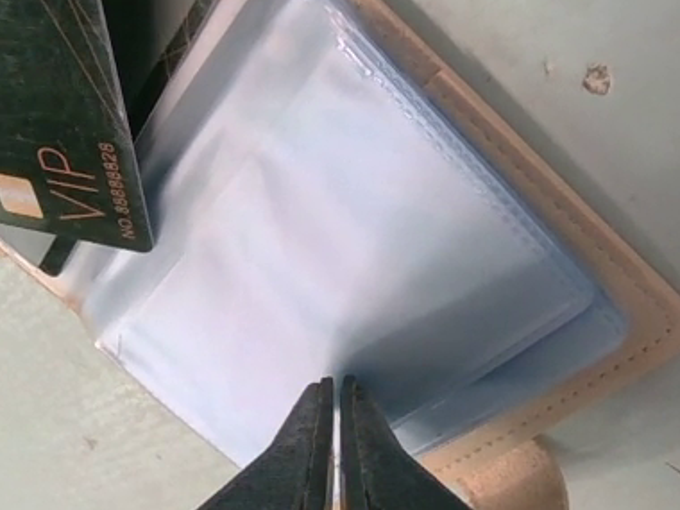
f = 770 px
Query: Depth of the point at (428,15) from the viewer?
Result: 11.6 cm.
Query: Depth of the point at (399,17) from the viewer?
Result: 11.8 cm.
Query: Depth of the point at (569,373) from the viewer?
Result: 12.5 cm.
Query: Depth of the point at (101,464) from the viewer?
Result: 21.2 cm.
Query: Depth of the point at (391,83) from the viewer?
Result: 11.6 cm.
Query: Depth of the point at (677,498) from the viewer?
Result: 14.0 cm.
